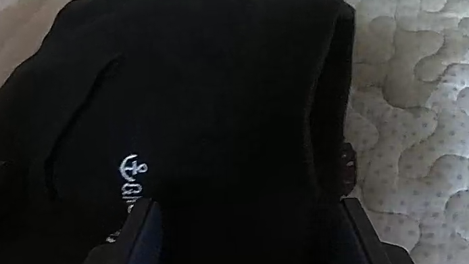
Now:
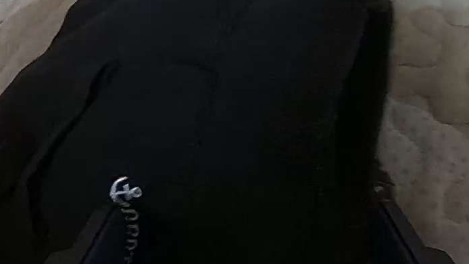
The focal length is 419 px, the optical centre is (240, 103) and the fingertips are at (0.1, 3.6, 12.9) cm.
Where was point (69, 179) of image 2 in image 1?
[81, 159]
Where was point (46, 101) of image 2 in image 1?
[56, 93]
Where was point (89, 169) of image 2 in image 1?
[106, 148]
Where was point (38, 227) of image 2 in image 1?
[56, 202]
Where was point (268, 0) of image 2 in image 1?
[257, 8]
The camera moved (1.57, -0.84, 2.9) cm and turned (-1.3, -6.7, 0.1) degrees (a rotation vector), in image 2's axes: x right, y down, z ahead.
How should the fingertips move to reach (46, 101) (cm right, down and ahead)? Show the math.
In image 1: (56, 93)
Lens distortion: large, but it mostly cancels out here
Without the rotation = (56, 93) rotated by (1.3, 6.7, -0.1) degrees = (112, 84)
Parallax in x = 112 - 46 = 66 px
Pixels from centre = 112 - 240 = -128 px
Depth = (focal length * move right - pixels from centre * move ahead) / parallax = (419 * 1.57 - (-128) * 2.9) / 66 = (657.83 - (-371.2)) / 66 = 1029.03 / 66 = 15.6 cm
Right of the camera ~ -7.8 cm
Down from the camera ~ -0.1 cm
Offset = (right, down, depth) - fingertips = (-7.8, -0.1, 15.6) - (0.1, 3.6, 12.9) = (-7.9, -3.7, 2.7) cm
Would the fingertips close on that exact spot? no
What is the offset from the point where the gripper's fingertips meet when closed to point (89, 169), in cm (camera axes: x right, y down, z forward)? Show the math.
In image 1: (106, 148)
Lens distortion: small
Without the rotation = (106, 148) rotated by (1.3, 6.7, -0.1) degrees = (159, 137)
Parallax in x = 159 - 89 = 70 px
Pixels from centre = 159 - 240 = -81 px
Depth = (focal length * move right - pixels from centre * move ahead) / parallax = (419 * 1.57 - (-81) * 2.9) / 70 = (657.83 - (-234.9)) / 70 = 892.73 / 70 = 12.8 cm
Right of the camera ~ -4.9 cm
Down from the camera ~ 2.1 cm
Offset = (right, down, depth) - fingertips = (-4.9, 2.1, 12.8) - (0.1, 3.6, 12.9) = (-5.0, -1.5, -0.1) cm
Would the fingertips close on that exact spot? maybe
